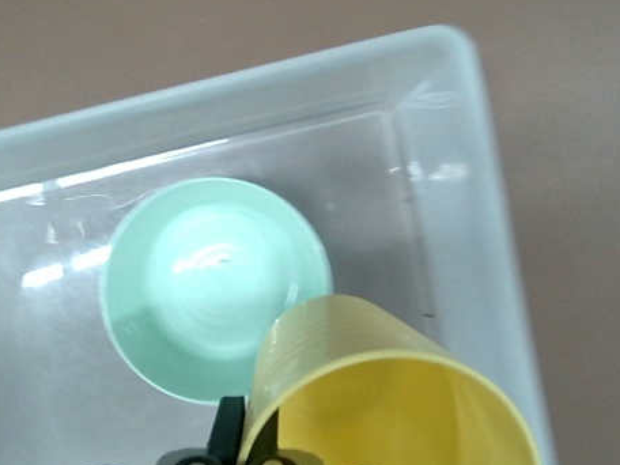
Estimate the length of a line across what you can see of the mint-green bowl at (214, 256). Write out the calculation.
Real size ≈ 12.6 cm
Edge pixels: (134, 368), (276, 196)
Apparent size = √((276 − 134)² + (368 − 196)²) = 223 px
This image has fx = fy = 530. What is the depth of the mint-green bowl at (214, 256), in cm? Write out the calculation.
Distance = focal length × real size / apparent size = 530 × 12.6 / 223 = 29.9 cm
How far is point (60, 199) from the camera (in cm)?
31.5
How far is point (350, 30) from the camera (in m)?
0.310
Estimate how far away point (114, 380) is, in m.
0.325
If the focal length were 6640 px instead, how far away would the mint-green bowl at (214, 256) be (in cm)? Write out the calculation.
Distance = focal length × real size / apparent size = 6640 × 12.6 / 223 = 375.2 cm
